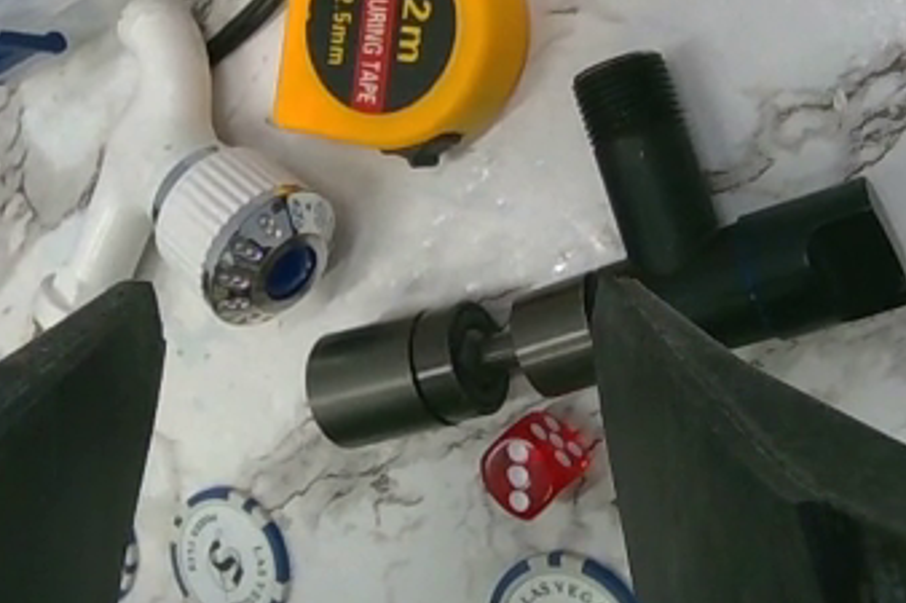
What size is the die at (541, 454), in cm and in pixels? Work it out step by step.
True size ~ 2.3 cm
Opposite edges: (495, 501), (569, 427)
Size in the image = sqrt((569 - 495)**2 + (501 - 427)**2) = 105 px
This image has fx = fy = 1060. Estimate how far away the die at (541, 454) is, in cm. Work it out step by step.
Distance = focal length * true size / size in the image = 1060 * 2.3 / 105 = 23.2 cm
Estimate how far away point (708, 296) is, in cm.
20.2
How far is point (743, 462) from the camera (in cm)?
8.4
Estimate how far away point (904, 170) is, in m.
0.206
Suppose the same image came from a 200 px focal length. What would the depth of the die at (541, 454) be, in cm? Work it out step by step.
Distance = focal length * true size / size in the image = 200 * 2.3 / 105 = 4.4 cm
